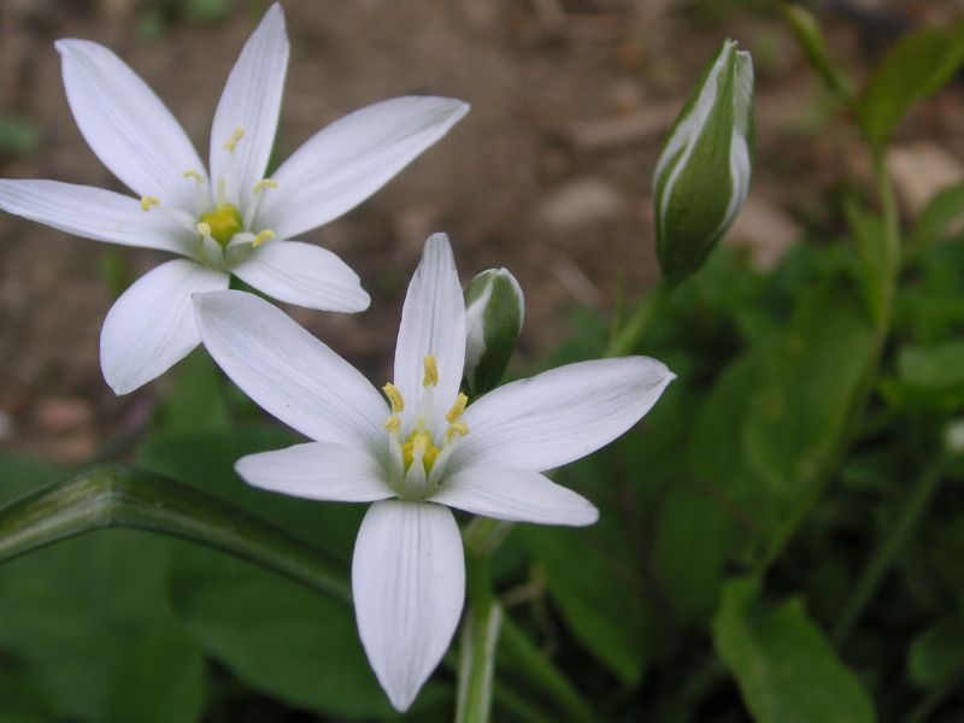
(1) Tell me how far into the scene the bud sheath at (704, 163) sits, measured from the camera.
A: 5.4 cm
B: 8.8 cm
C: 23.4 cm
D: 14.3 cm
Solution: D
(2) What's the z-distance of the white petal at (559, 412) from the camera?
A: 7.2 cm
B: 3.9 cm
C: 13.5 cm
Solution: C
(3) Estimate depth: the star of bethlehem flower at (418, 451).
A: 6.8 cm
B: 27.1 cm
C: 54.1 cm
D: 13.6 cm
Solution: D
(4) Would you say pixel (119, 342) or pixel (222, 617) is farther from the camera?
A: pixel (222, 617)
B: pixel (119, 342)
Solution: A
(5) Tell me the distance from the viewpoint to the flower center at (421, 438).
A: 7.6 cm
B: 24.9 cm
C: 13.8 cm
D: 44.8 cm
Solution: C
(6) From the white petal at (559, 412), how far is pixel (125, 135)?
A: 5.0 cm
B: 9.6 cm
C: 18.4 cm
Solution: A
